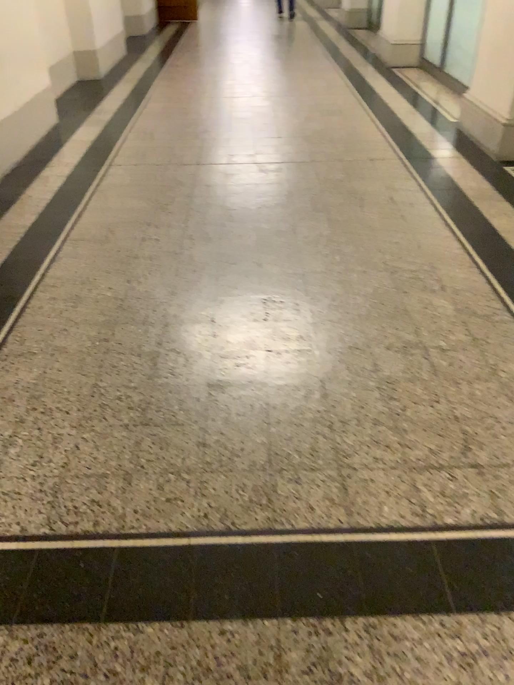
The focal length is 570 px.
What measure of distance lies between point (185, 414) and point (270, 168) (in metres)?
2.46

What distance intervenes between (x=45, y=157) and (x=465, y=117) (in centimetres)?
311

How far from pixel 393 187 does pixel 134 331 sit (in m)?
2.07

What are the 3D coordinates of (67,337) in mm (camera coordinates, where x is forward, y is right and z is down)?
(2229, -741, 8)

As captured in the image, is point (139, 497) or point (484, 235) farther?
point (484, 235)

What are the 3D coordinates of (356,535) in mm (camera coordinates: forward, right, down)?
(1472, 259, 518)

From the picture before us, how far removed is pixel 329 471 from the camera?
1653 mm

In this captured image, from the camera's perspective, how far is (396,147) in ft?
13.9

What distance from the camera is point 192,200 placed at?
11.1 feet

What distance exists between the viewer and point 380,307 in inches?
93.4

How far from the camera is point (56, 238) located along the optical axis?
2.98 metres

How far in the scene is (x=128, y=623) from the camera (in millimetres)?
1289

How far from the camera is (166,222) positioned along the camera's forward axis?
313 centimetres

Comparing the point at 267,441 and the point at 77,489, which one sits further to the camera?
the point at 267,441

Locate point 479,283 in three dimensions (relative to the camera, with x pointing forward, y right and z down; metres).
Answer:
(2.53, 0.99, -0.23)

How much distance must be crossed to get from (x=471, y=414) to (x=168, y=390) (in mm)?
1002

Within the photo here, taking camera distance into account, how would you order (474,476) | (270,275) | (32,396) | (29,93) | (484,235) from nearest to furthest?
(474,476) → (32,396) → (270,275) → (484,235) → (29,93)

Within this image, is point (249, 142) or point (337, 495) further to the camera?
point (249, 142)

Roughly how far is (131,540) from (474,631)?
841 mm

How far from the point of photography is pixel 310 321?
2.30 m

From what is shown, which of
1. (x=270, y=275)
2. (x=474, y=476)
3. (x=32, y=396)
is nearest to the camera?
(x=474, y=476)

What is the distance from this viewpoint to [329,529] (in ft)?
4.88

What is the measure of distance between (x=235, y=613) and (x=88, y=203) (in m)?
2.70
